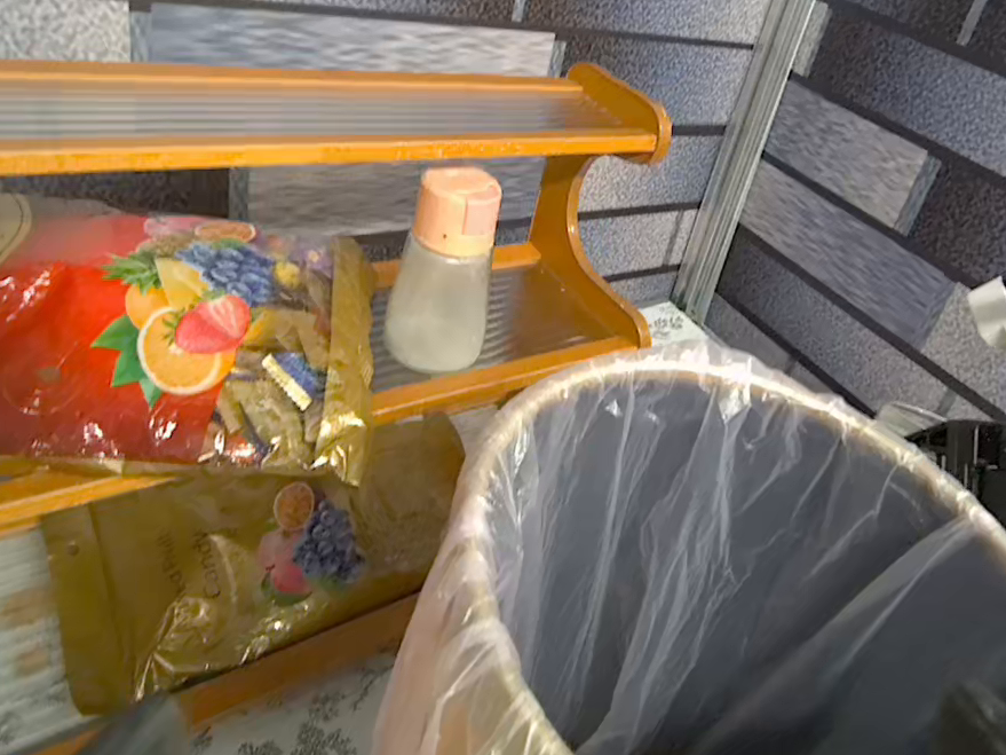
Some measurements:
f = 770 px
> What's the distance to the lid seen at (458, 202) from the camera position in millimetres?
437 mm
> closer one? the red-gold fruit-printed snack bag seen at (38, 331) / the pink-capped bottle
the red-gold fruit-printed snack bag
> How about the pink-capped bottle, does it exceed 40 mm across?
yes
